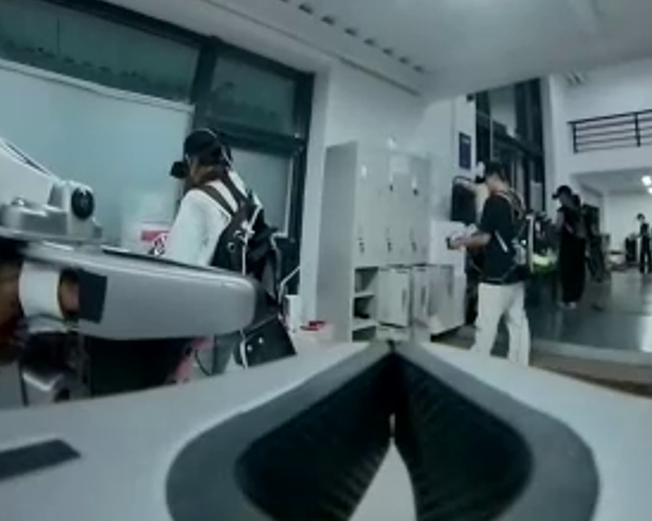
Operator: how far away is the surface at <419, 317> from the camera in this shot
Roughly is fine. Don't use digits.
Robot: Two hundred eighty centimetres.
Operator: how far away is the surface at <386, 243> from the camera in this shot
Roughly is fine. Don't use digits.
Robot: Two hundred seventy-two centimetres.
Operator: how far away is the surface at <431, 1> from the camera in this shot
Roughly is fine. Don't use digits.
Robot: Two hundred seven centimetres.
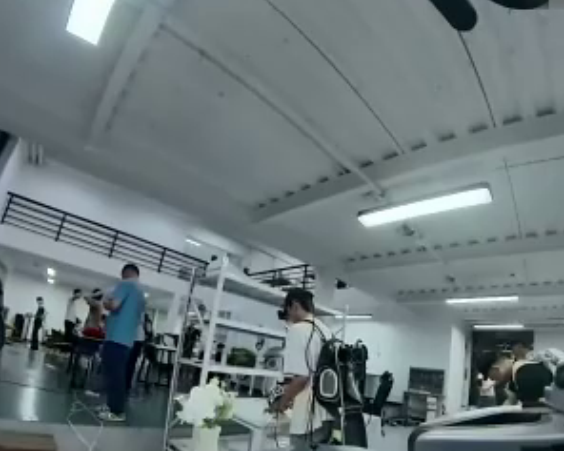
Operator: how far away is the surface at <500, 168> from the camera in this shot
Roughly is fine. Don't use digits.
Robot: Two hundred sixteen centimetres.
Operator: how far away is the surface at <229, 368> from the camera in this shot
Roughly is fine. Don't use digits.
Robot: Two hundred forty centimetres.
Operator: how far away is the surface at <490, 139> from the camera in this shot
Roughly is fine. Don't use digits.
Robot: One hundred eighty-four centimetres.
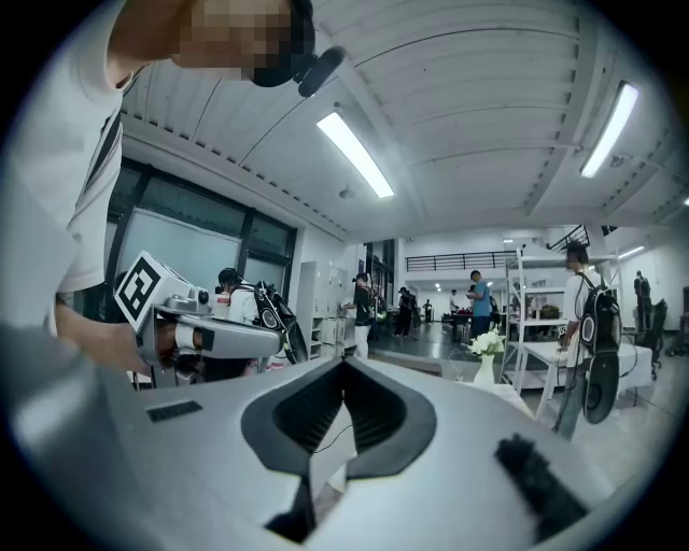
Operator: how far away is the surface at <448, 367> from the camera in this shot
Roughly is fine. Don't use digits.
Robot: Two hundred twenty-five centimetres.
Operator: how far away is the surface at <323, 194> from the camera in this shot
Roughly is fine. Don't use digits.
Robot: Two hundred forty-four centimetres.
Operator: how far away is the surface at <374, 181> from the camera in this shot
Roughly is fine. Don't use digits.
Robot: One hundred sixty-five centimetres.
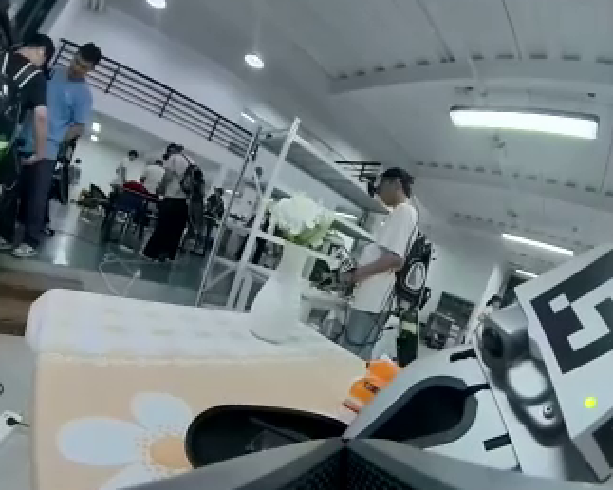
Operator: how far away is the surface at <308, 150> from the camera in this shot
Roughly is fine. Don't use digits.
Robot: Two hundred fifty-three centimetres.
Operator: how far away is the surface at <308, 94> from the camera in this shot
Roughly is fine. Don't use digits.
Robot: Three hundred twenty-four centimetres.
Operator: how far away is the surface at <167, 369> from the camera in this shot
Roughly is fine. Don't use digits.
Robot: Thirty-three centimetres.
